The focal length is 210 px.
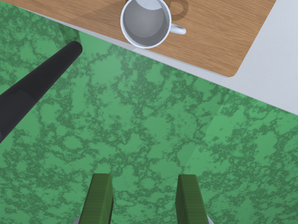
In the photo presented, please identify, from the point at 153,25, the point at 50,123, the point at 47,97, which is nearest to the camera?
the point at 153,25

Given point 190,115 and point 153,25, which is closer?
point 153,25

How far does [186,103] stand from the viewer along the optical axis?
1556 mm

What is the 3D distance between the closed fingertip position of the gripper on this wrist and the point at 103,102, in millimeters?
1435

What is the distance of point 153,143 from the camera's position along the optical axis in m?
1.721

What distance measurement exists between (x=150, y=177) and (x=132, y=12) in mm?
1682

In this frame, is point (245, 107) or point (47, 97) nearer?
point (47, 97)

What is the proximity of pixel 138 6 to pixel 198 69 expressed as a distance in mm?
189

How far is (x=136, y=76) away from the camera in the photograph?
1.432m

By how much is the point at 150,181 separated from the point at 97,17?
172.2 centimetres

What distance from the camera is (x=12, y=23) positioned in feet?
4.044

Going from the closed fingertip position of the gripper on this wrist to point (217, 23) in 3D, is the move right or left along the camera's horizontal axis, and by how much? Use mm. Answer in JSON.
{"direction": "right", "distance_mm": 144}

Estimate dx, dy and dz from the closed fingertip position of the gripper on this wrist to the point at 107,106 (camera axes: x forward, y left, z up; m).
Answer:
(1.411, 0.302, 0.082)

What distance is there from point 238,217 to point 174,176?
98.1cm

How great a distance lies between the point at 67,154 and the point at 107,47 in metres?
0.941

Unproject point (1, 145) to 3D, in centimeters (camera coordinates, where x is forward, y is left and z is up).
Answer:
(164.5, 114.8, -25.6)

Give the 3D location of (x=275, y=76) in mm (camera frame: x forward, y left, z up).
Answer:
(509, -305, 85)

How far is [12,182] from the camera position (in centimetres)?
184.2

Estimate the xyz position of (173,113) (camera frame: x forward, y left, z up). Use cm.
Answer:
(159.0, -18.8, -0.8)

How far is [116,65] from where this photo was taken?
54.66 inches

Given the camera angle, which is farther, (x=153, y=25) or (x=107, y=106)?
(x=107, y=106)

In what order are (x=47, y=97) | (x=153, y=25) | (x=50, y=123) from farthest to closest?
(x=50, y=123) → (x=47, y=97) → (x=153, y=25)

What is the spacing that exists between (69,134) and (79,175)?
44.2 cm

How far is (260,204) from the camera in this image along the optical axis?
2.184 metres

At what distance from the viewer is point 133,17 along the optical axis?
423mm

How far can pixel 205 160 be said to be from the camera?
1838 mm
